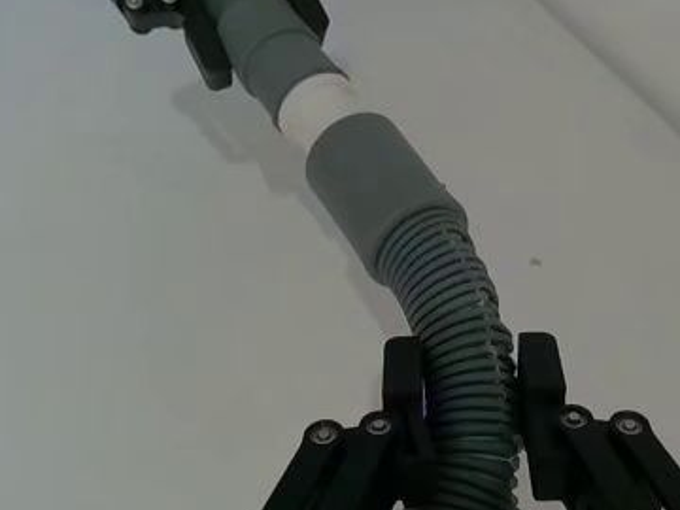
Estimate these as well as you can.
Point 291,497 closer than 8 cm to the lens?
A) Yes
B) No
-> B
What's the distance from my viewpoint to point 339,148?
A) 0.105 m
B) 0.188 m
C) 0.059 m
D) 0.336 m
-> B
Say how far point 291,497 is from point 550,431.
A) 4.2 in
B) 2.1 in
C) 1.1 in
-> B
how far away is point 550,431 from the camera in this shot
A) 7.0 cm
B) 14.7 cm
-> B
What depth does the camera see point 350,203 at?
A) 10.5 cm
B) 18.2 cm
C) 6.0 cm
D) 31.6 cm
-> B
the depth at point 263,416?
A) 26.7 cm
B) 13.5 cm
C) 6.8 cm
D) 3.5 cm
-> A
